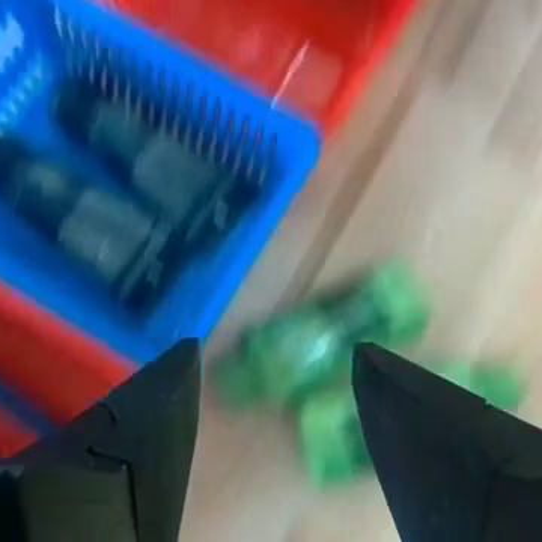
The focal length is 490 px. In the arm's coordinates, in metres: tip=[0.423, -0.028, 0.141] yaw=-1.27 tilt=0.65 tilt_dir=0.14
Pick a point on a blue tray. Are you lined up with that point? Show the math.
Blue tray: at (23, 39)
Going straight down, the gripper lands at: (220, 396)
Gap right in the picture ≈ -0.097 m
Gap up in the picture ≈ 0.155 m
Picture right, in the arm's axes = (cos(yaw), sin(yaw)) = (cos(-1.27), sin(-1.27)) = (0.296, -0.955)
Picture up, in the arm's axes = (-sin(yaw), cos(yaw)) = (0.955, 0.296)
Move = gap right · picture right + gap up · picture up = -0.097 · (0.296, -0.955) + 0.155 · (0.955, 0.296) = (0.119, 0.139) m
Target = tip + move = (0.423, -0.028) + (0.119, 0.139) = (0.542, 0.111) m
Distance to move = √(0.119² + 0.139²) = 0.183 m
Lined up (within 0.02 m)? 0.183 ≥ 0.02, so no
